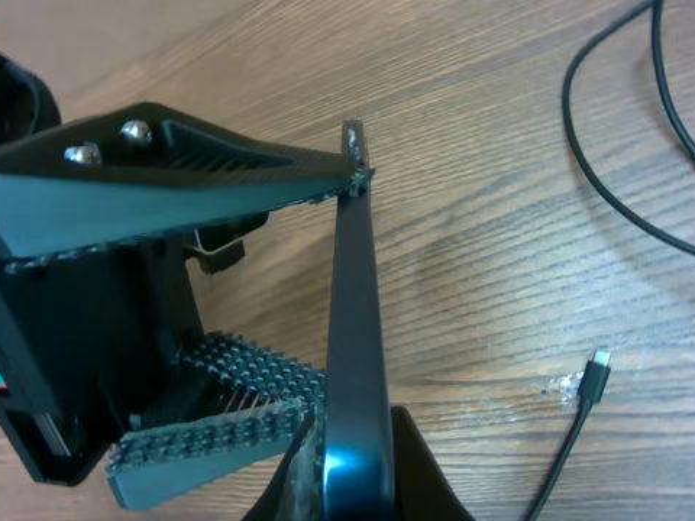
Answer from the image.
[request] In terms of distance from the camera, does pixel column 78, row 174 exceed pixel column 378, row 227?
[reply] No.
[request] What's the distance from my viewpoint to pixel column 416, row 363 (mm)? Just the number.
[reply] 299
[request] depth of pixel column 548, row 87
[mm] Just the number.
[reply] 306
